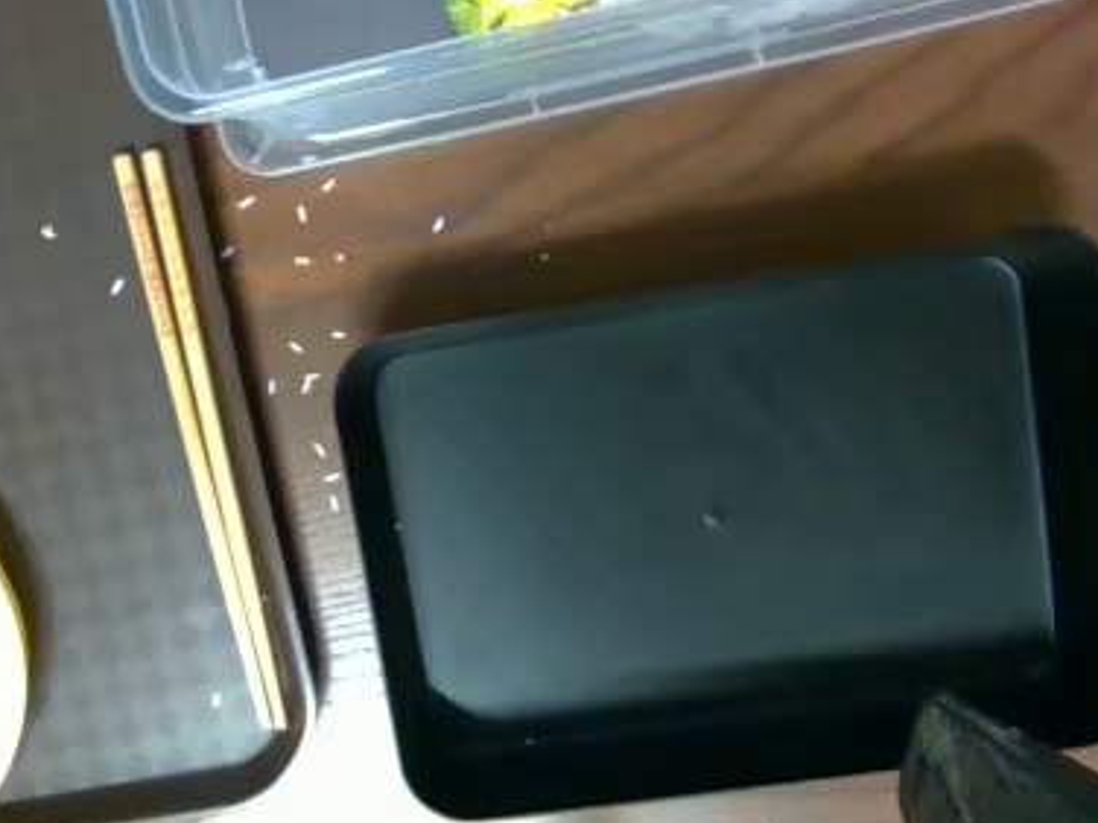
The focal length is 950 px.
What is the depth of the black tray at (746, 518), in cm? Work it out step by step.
Physical size: about 19.1 cm
Edges: (715, 287), (794, 777)
Size in pixels = sqrt((794 - 715)^2 + (777 - 287)^2) = 496 px
Depth = focal length * physical size / size in pixels = 950 * 19.1 / 496 = 36.6 cm
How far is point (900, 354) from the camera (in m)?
0.357
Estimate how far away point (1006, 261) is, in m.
0.347
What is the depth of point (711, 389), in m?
0.364
